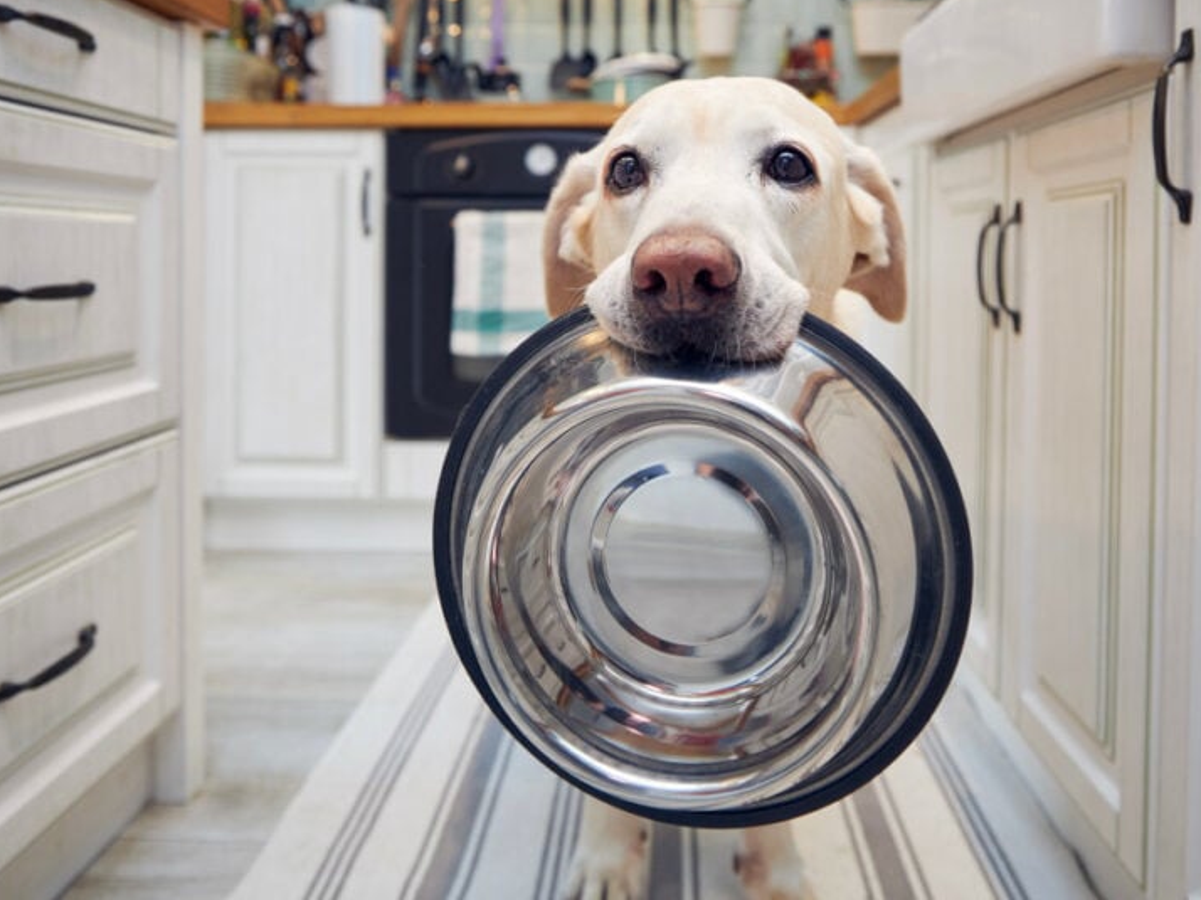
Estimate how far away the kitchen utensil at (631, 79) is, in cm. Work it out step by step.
Endpoints: (591, 100), (678, 57)
Actual size ≈ 25.5 cm
Apparent size = √((678 − 591)² + (100 − 57)²) = 97 px
Focal length ≈ 1250 px
Distance = focal length × actual size / apparent size = 1250 × 25.5 / 97 = 328.6 cm
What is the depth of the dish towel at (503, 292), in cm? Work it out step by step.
Endpoints: (498, 210), (498, 357)
Actual size ≈ 34.5 cm
Apparent size = 357 − 210 = 147 px
Distance = focal length × actual size / apparent size = 1250 × 34.5 / 147 = 293.4 cm
